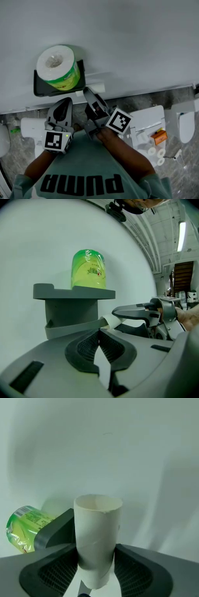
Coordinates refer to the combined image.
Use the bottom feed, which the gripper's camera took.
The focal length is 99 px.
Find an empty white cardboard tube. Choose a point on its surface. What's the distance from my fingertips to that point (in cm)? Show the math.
Where the fingertips would meet: at (88, 542), depth ~ 10.7 cm
Empty white cardboard tube: at (96, 535), depth ~ 7.1 cm
Ahead = object depth - fingertip depth = 7.1 - 10.7 = -3.6 cm
Right of the fingertips ~ 0.8 cm
Down from the fingertips ~ -2.3 cm
Total distance = sqrt(ahead**2 + right**2 + down**2) = sqrt((-3.6)**2 + 0.8**2 + (-2.3)**2) = 4.3 cm
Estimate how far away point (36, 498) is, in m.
0.207
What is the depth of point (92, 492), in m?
0.160
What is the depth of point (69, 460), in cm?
15.6
